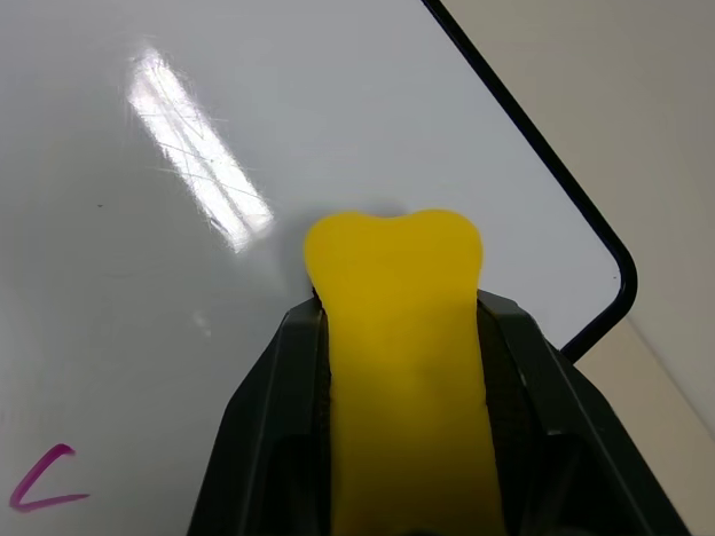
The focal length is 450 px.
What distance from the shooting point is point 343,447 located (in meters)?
0.076

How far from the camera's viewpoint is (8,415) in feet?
0.299

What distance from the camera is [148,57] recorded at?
111mm

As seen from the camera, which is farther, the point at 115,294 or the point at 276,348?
the point at 115,294

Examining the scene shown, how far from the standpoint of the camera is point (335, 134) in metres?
0.117

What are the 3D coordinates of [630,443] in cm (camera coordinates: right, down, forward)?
(3.8, 2.4, 6.2)

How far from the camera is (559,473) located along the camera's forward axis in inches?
2.49

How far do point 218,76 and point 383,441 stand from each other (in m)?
0.095

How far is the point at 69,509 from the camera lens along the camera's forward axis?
91 millimetres

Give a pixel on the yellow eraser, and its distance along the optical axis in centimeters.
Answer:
(398, 337), 8.4 centimeters

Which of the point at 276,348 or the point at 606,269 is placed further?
the point at 606,269

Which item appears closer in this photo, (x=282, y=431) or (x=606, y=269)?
(x=282, y=431)

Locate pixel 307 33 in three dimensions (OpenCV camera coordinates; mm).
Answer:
(-13, -62, 120)

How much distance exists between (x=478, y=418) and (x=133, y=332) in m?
0.075

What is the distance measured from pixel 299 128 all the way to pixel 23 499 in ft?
0.333

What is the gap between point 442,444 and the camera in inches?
2.96

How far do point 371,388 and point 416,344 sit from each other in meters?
0.012

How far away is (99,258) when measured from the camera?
10.1 centimetres
